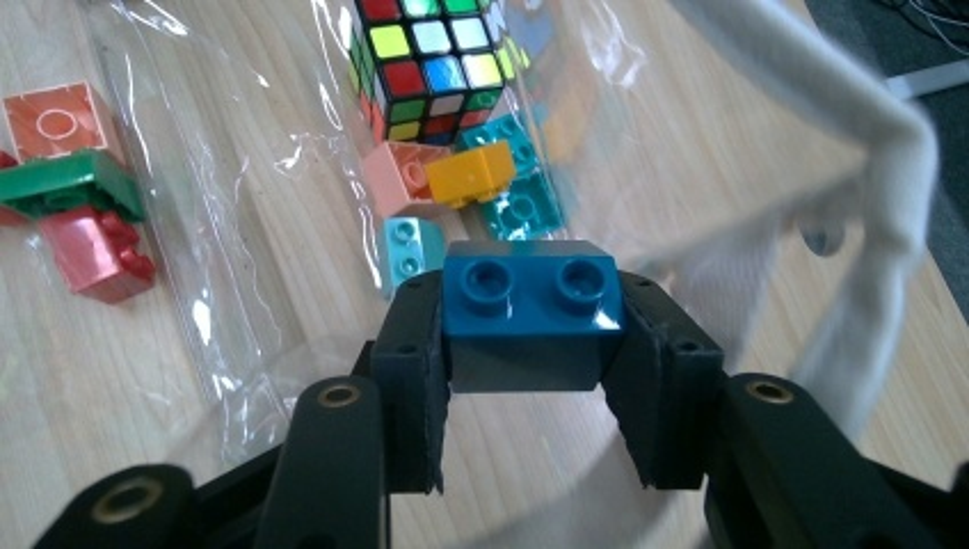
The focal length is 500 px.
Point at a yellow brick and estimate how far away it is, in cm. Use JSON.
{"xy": [469, 177], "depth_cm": 22.6}
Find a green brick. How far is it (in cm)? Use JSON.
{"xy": [49, 186], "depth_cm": 17.6}
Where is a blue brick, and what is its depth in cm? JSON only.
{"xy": [533, 293], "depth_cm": 8.4}
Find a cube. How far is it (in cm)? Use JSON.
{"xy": [426, 69], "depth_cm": 21.3}
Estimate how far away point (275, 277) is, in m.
0.235
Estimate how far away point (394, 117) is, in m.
0.221
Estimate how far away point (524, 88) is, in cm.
29.0
